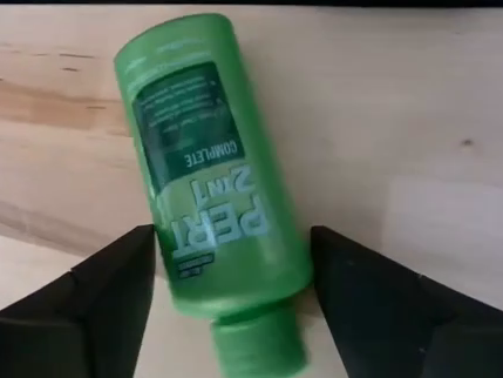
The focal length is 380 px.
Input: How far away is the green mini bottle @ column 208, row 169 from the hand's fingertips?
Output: ~3.1 cm.
